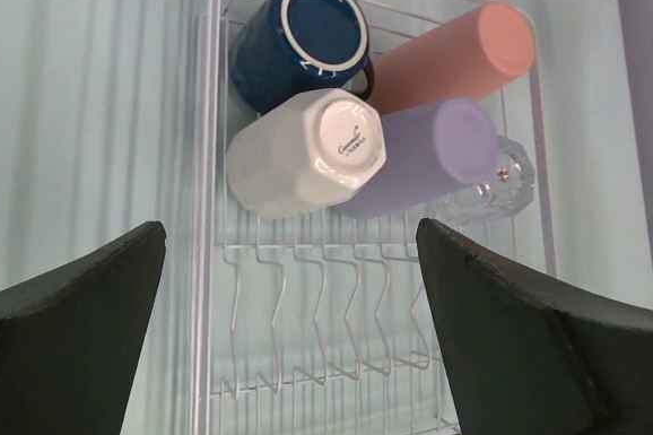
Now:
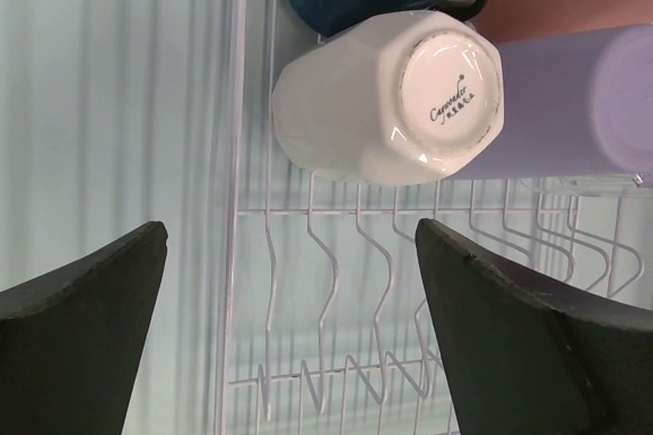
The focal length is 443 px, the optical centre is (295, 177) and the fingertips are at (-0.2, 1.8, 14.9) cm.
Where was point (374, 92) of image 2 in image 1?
[301, 136]
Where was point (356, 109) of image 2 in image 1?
[291, 148]
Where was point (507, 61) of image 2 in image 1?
[387, 123]
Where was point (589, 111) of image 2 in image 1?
[435, 146]
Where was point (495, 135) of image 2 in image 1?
[382, 163]
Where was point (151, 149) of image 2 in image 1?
[131, 200]
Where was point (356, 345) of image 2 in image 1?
[300, 363]
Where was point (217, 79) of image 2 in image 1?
[183, 147]
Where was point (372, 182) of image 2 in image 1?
[304, 210]
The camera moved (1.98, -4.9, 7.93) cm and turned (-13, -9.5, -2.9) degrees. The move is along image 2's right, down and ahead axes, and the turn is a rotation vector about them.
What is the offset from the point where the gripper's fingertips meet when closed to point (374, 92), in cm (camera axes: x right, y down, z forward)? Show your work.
Match in image 1: (301, 136)
Lens distortion: small
With the camera's turn undone = (301, 136) rotated by (13, 9.5, 2.9) degrees = (383, 31)
Disparity in y = 31 - 92 = -61 px
Pixels from centre = 31 - 177 = -146 px
Depth = (focal length * move down - pixels from centre * move ahead) / disparity = (443 * (-4.9) - (-146) * 7.93) / (-61) = (-2170.7 - (-1157.78)) / (-61) = -1012.92 / (-61) = 16.6 cm
Right of the camera = (x - centre x) * depth / focal length = (374 - 295) * 16.6 / 443 = 3.0 cm
Down from the camera = (y - centre y) * depth / focal length = (92 - 177) * 16.6 / 443 = -3.2 cm
Offset = (right, down, depth) - fingertips = (3.0, -3.2, 16.6) - (-0.2, 1.8, 14.9) = (3.2, -5.0, 1.7) cm
Between the fingers? no
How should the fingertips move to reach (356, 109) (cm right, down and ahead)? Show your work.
Match in image 1: (291, 148)
Lens distortion: small
With the camera's turn undone = (291, 148) rotated by (13, 9.5, 2.9) degrees = (371, 44)
Disparity in y = 44 - 109 = -65 px
Pixels from centre = 44 - 177 = -133 px
Depth = (focal length * move down - pixels from centre * move ahead) / disparity = (443 * (-4.9) - (-133) * 7.93) / (-65) = (-2170.7 - (-1054.69)) / (-65) = -1116.01 / (-65) = 17.2 cm
Right of the camera = (x - centre x) * depth / focal length = (356 - 295) * 17.2 / 443 = 2.4 cm
Down from the camera = (y - centre y) * depth / focal length = (109 - 177) * 17.2 / 443 = -2.6 cm
Offset = (right, down, depth) - fingertips = (2.4, -2.6, 17.2) - (-0.2, 1.8, 14.9) = (2.6, -4.4, 2.3) cm
Between the fingers? no
